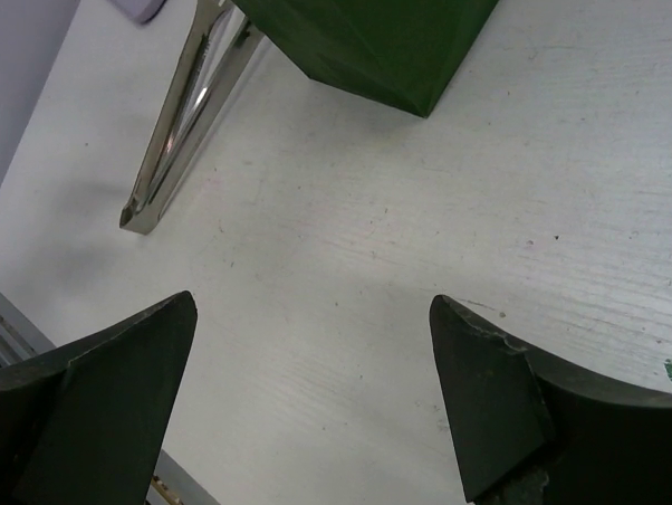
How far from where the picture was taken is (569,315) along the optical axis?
0.179 meters

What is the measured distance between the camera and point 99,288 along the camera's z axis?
0.404m

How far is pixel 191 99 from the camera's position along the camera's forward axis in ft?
1.312

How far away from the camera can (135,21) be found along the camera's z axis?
0.527m

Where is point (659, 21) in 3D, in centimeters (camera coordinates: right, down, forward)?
(14.1, -10.0, 19.2)

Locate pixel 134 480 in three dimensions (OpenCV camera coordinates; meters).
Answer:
(-0.050, 0.056, 0.105)

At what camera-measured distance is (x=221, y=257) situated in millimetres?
315

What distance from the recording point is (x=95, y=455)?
87mm

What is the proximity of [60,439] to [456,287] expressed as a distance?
0.172 meters

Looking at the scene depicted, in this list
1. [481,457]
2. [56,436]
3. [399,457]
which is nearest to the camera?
[56,436]

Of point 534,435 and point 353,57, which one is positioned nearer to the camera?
point 534,435

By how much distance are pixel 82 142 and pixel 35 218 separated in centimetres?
11.9

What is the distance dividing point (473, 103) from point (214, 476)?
0.262 m

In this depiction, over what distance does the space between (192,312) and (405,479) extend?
12.5 cm

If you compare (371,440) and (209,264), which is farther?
(209,264)

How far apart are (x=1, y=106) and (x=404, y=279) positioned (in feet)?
2.472

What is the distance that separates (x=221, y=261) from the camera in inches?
12.34

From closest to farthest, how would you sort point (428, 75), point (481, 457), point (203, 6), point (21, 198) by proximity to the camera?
point (481, 457), point (428, 75), point (203, 6), point (21, 198)

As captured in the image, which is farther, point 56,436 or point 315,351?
point 315,351

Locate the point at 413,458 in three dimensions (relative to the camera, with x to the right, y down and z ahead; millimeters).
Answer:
(35, 94, 198)

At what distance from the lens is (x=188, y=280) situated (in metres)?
0.330

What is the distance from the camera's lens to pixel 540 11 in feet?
0.739

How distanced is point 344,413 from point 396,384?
3.4 centimetres
